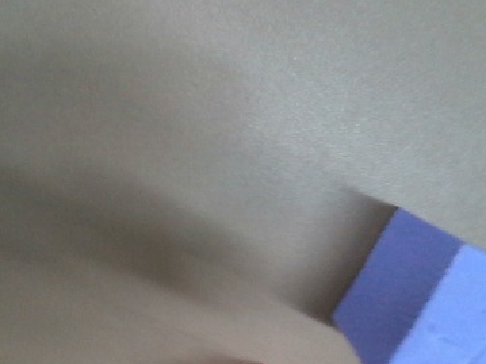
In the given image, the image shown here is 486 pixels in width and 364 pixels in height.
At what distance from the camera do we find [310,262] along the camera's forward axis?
9.24 inches

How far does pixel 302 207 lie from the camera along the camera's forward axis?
0.754 ft

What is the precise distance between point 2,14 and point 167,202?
0.324 ft

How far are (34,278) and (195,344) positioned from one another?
0.256 feet

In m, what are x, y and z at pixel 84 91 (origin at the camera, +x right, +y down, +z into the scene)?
(-0.064, -0.037, 0.210)

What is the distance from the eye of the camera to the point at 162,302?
0.230 m

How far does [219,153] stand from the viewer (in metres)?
0.221

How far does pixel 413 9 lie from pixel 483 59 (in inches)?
1.49

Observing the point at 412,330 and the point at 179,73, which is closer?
the point at 412,330

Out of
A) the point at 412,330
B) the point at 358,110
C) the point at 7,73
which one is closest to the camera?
the point at 412,330

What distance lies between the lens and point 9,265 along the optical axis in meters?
0.218

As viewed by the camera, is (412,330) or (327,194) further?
(327,194)

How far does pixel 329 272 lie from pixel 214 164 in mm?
72

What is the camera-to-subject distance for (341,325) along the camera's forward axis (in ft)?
0.748

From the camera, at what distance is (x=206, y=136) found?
0.219m

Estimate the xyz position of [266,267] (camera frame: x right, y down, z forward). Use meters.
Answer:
(0.010, 0.038, 0.233)

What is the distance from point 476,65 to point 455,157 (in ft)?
0.128

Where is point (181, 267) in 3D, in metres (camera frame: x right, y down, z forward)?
(-0.028, 0.038, 0.228)

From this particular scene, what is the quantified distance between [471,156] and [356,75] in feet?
0.208

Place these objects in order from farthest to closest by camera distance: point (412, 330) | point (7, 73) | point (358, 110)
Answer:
1. point (358, 110)
2. point (7, 73)
3. point (412, 330)

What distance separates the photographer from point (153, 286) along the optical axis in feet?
0.748

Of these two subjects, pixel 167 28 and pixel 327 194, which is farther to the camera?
pixel 327 194

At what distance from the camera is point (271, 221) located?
229mm
